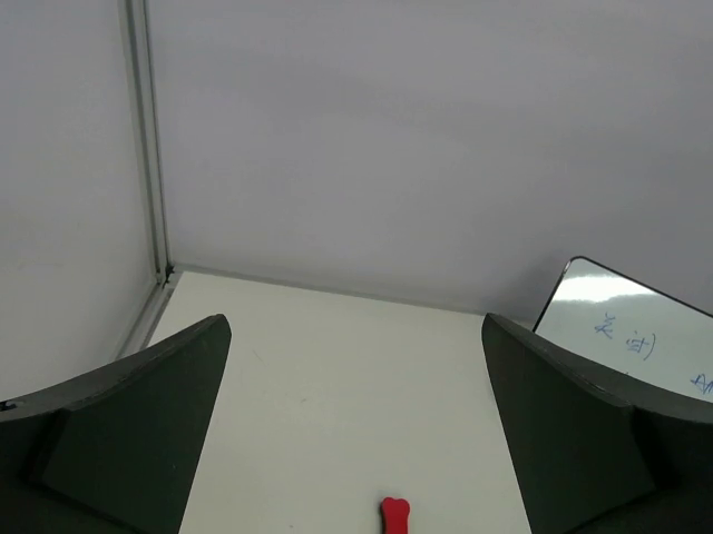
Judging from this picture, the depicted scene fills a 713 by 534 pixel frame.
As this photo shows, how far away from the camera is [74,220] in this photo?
527 millimetres

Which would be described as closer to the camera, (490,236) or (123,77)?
(123,77)

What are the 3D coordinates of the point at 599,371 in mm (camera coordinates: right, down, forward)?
(53, 21, 94)

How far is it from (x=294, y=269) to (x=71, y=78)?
1.583ft

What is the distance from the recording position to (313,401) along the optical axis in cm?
68.1

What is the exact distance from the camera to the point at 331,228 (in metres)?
0.808

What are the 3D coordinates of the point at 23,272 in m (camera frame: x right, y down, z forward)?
(-0.347, -0.002, 0.449)

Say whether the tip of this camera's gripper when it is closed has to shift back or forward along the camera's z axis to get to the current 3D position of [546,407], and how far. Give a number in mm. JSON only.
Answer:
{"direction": "back", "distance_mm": 49}

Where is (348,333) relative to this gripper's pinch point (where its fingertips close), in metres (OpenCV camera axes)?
(-0.017, 0.091, 0.653)

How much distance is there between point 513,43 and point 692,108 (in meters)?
0.311

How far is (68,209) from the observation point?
51.2cm

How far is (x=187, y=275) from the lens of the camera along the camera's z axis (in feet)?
2.734

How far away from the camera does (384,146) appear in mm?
705

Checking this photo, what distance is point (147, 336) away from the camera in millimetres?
721

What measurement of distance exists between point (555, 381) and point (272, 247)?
0.771 metres

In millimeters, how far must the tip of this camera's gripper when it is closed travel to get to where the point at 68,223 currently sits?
510

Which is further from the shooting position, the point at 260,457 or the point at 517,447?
the point at 260,457

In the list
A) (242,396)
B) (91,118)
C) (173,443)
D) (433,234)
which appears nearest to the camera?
(173,443)

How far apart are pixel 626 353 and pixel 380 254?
0.454m

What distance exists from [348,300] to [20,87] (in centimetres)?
59.5

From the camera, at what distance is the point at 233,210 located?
78.3 centimetres

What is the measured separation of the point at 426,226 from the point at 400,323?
193 mm

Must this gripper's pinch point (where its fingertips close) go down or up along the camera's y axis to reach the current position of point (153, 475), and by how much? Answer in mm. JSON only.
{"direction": "down", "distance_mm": 28}

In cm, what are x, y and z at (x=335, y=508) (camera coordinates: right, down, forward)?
(-2.9, 30.7, 56.7)

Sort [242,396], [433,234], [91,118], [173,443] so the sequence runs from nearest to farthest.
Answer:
[173,443], [91,118], [242,396], [433,234]

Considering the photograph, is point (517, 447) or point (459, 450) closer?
point (517, 447)

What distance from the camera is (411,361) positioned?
0.780 m
